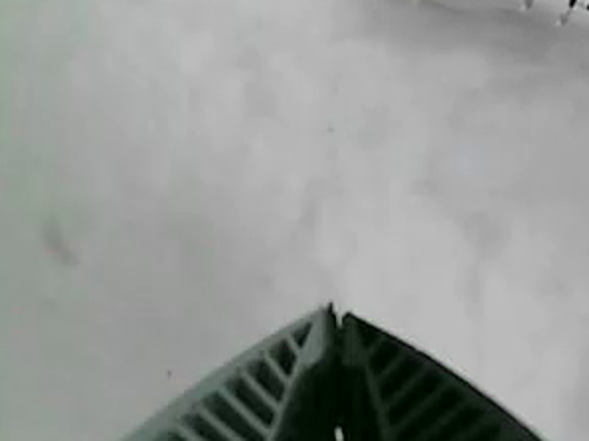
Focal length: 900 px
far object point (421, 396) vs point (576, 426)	Point (576, 426)
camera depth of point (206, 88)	16cm
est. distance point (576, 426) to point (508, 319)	2cm
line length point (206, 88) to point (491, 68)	5cm
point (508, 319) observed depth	15cm
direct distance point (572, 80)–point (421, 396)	7cm
